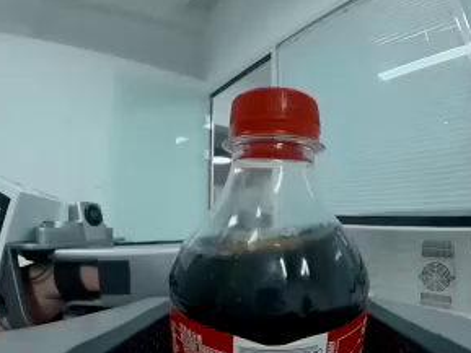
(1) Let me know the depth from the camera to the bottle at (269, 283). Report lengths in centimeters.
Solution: 6.7 centimeters.
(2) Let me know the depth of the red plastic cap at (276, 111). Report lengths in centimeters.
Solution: 8.3 centimeters.
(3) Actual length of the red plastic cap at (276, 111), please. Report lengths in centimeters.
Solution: 3.2 centimeters.
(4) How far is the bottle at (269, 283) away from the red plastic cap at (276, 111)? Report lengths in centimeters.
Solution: 5.6 centimeters.
